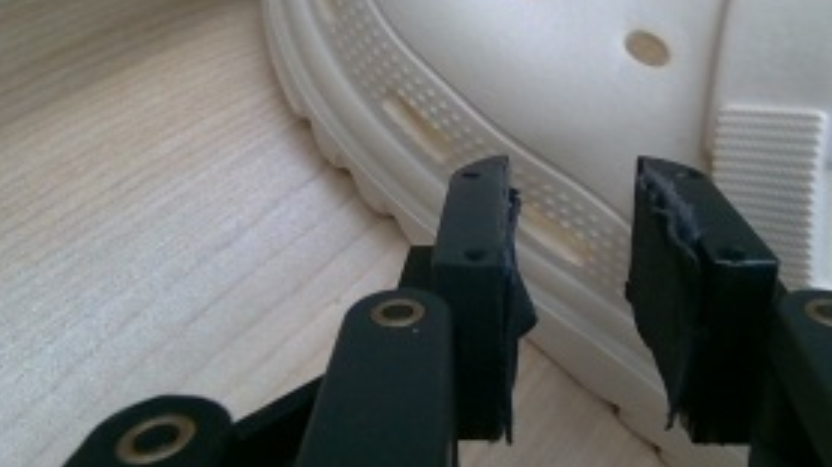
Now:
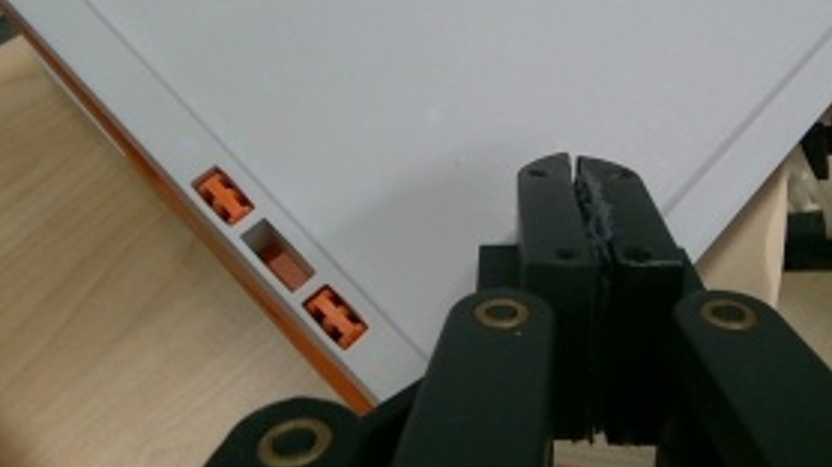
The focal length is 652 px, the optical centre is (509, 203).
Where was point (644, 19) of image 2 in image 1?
out of view
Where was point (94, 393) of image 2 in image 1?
out of view
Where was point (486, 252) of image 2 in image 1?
on the gripper
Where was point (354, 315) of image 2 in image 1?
moved
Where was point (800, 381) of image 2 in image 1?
on the gripper
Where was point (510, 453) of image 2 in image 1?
on the gripper
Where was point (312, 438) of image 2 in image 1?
on the gripper
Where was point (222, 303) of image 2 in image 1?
out of view
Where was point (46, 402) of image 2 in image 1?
out of view
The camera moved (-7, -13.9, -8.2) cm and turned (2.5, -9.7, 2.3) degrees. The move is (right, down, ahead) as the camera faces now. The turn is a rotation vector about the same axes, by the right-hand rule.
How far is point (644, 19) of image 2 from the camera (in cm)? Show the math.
Same point in image 1: out of view, so can't triangulate
Estimated depth ≈ 13.1 cm
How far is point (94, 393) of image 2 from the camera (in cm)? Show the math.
Same point in image 1: out of view, so can't triangulate
Estimated depth ≈ 24.1 cm
